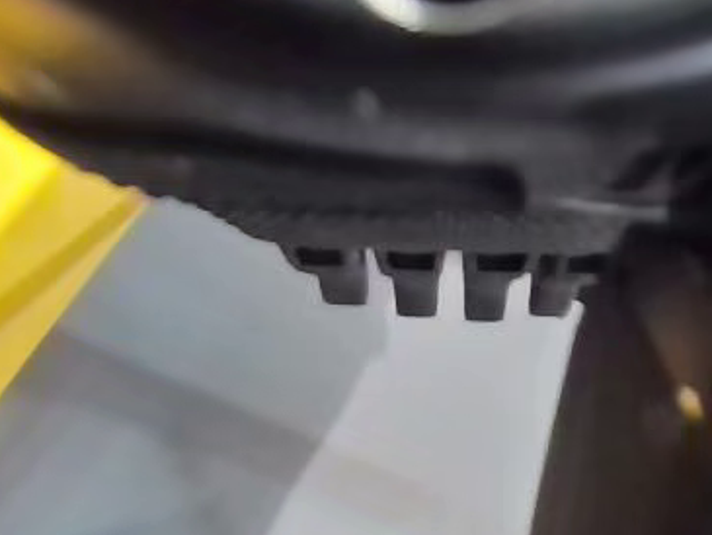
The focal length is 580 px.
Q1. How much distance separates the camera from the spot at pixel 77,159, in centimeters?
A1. Approximately 6.0 cm.

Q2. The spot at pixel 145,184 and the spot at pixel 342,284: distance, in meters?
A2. Roughly 0.069 m.

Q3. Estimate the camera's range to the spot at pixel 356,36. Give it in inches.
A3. I'd estimate 1.9 in.

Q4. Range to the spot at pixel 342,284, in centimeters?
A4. That's 12.8 cm.

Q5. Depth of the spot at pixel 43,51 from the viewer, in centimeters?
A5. The spot at pixel 43,51 sits about 5.2 cm away.

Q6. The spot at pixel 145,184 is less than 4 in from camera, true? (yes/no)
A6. yes

